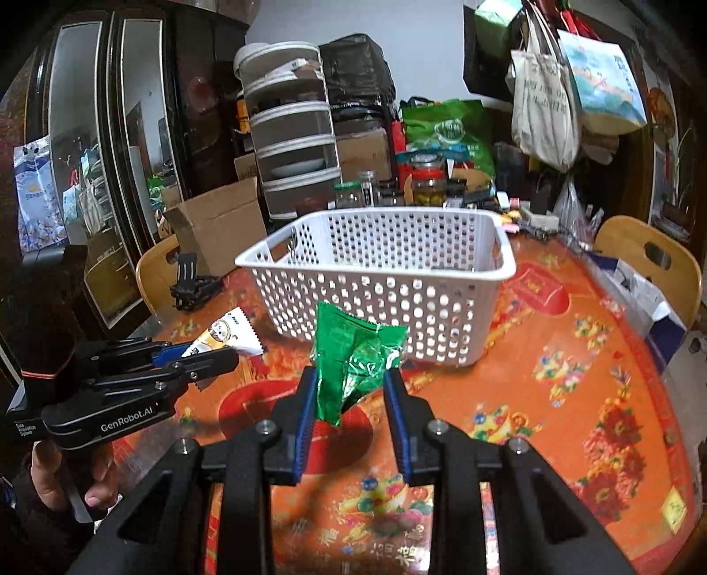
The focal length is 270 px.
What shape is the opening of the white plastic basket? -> It is roughly rectangular with rounded corners.
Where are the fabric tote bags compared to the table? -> Hanging behind it, at upper right
How far from the camera would you say the crumpled green foil packet at (354, 358) is? Use inches. -> 5.4 in
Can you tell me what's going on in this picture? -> A gripper holds up a small shiny packet in front of a white basket on a floral-patterned table, while a hand at the left works another gripper in a cluttered room.
